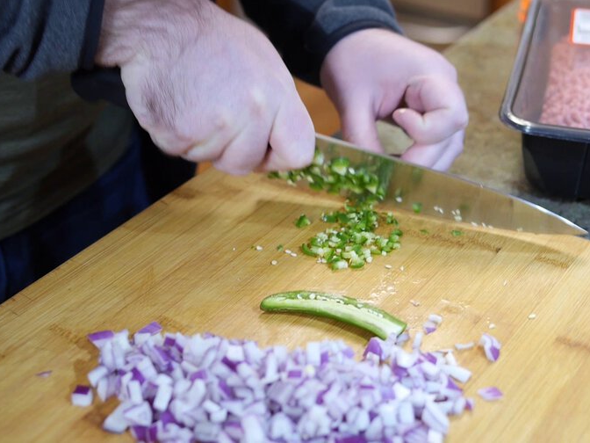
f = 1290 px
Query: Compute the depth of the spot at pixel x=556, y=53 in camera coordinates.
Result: 1.000 m.
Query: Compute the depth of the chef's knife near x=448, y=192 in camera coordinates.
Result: 0.905 m.
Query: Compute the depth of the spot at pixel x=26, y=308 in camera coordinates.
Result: 0.838 m.
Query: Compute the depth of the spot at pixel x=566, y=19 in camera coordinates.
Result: 1.047 m.
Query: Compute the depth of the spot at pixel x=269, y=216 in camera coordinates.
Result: 0.929 m.
